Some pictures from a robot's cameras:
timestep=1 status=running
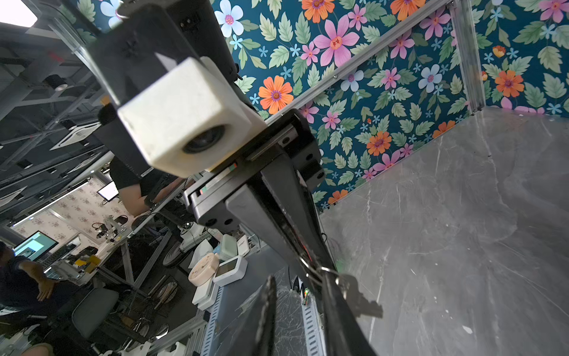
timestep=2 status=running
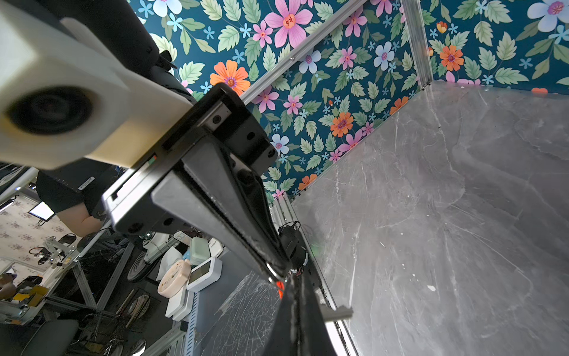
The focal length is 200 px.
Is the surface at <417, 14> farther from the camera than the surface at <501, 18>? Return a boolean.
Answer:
true
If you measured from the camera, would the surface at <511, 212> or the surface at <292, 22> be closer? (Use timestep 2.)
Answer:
the surface at <511, 212>
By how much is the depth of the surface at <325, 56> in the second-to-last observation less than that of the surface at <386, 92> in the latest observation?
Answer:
15.8 centimeters
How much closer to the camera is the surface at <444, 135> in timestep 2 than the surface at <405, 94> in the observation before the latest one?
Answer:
14.7 centimeters
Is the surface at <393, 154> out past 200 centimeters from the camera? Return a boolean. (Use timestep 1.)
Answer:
false
